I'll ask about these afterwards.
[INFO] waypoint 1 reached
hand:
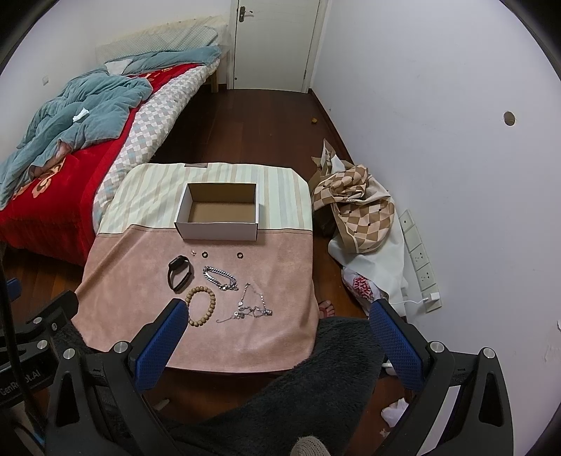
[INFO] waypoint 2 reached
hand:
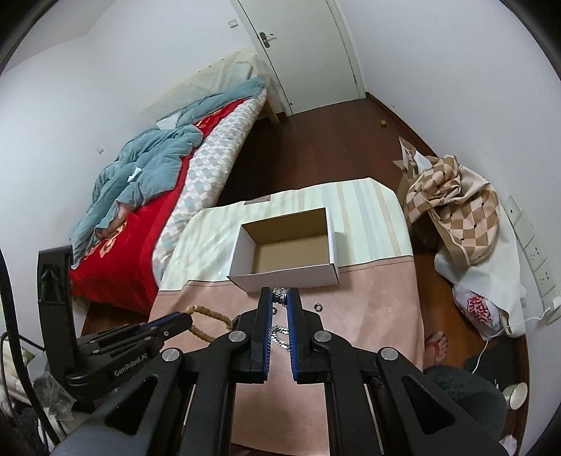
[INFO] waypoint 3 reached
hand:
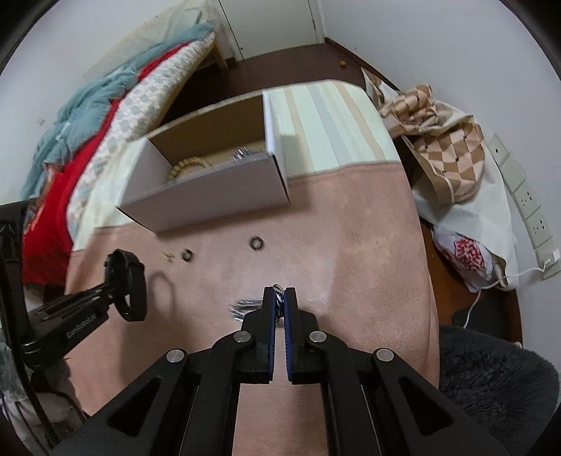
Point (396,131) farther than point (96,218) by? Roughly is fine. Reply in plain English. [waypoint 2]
By about 48 centimeters.
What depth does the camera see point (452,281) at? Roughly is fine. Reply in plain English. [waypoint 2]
About 57 centimeters.
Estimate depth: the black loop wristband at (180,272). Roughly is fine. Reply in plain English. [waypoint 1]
Approximately 44 centimeters.
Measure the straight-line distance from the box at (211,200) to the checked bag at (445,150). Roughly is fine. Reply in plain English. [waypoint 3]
65 centimeters
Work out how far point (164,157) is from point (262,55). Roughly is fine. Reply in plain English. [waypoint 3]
Estimated: 215 centimeters.
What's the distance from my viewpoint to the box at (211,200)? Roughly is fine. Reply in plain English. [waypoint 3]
About 20 centimeters from the camera.
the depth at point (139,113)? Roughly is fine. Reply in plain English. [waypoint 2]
Roughly 198 centimeters.
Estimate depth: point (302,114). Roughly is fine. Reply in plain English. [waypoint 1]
Roughly 178 centimeters from the viewpoint.
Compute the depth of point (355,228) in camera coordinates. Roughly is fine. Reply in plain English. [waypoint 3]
Roughly 19 centimeters from the viewpoint.
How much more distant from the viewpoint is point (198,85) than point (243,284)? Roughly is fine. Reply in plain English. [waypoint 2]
138 centimeters.
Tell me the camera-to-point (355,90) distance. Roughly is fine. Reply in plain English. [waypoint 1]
Looks like 115 centimeters.
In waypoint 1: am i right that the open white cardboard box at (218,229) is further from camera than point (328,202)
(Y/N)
N
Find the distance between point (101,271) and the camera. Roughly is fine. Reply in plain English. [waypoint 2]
Approximately 67 centimeters.
